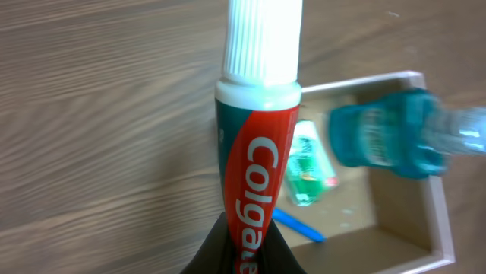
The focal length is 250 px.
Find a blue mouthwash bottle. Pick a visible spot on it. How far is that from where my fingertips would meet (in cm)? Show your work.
Where the fingertips would meet: pixel (241, 225), depth ≈ 9.5 cm
Blue mouthwash bottle: pixel (396, 133), depth ≈ 21.4 cm
Ahead = object depth - fingertip depth = 21.4 - 9.5 = 11.9 cm
Right of the fingertips ≈ 13.4 cm
Down from the fingertips ≈ -3.7 cm
Total distance = √(ahead² + right² + down²) = √(11.9² + 13.4² + (-3.7)²) = 18.3 cm
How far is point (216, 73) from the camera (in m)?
0.306
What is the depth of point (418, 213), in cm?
26.0
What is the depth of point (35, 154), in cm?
27.0
